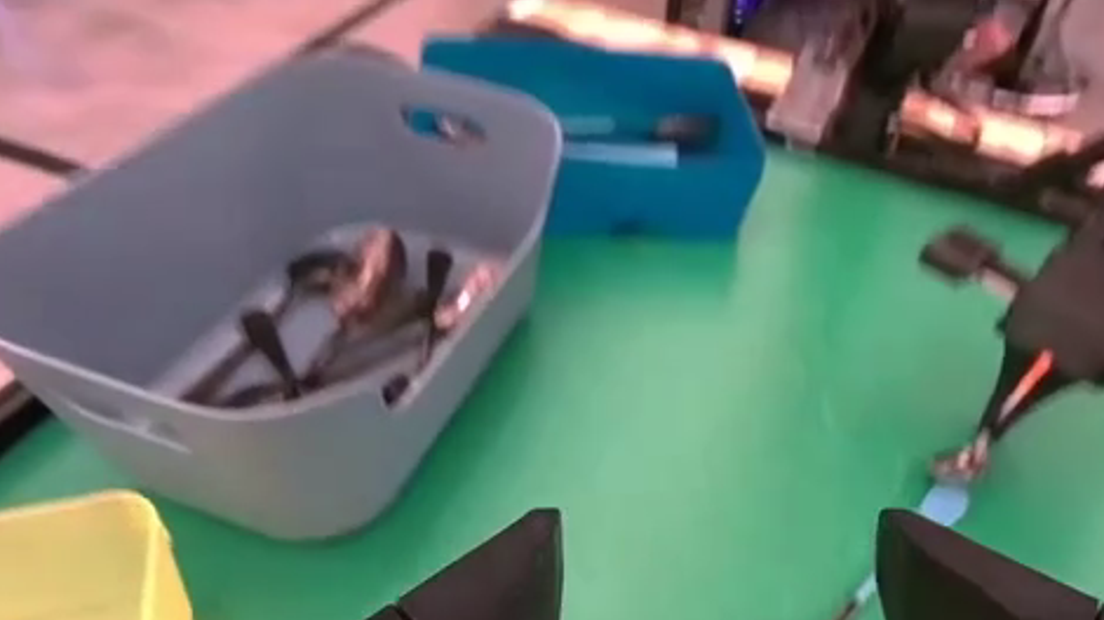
**In this photo, with respect to the blue bin seen at 682,200, does the grey bin seen at 109,287 appear left or right? Return JSON.**
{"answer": "left"}

**Judging by depth from the camera, is the blue bin seen at 682,200 farther or closer than the grey bin seen at 109,287? Return JSON.**
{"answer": "farther"}

**Is the grey bin seen at 109,287 wider than a width of 0.08 meters? Return JSON.**
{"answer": true}

